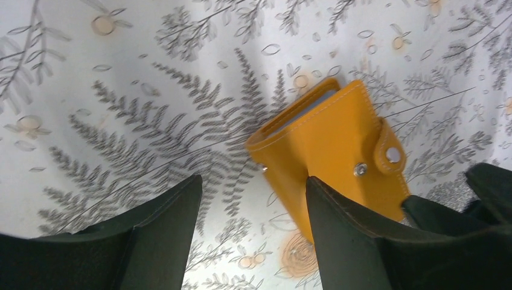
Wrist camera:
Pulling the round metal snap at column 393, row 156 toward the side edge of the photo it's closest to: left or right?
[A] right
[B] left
[A]
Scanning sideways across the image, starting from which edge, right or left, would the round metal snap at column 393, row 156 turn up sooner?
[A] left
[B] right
[B]
